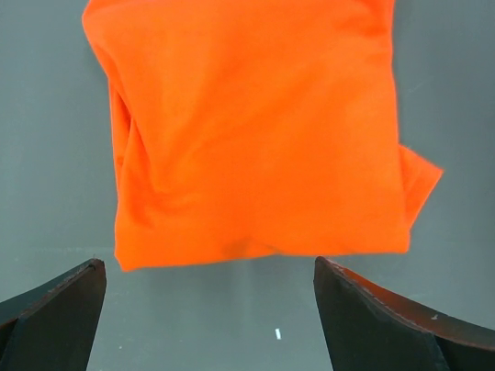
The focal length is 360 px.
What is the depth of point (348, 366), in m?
0.112
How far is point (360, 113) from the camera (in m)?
0.239
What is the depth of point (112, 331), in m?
0.274
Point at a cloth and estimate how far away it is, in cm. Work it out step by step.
Position in the image: (254, 133)
Edge pixels: (112, 134), (396, 116)
Apparent size = sqrt((396 - 112)^2 + (134 - 116)^2) = 285 px
True size ≈ 19.9 cm
Distance = focal length * true size / apparent size = 360 * 19.9 / 285 = 25.1 cm
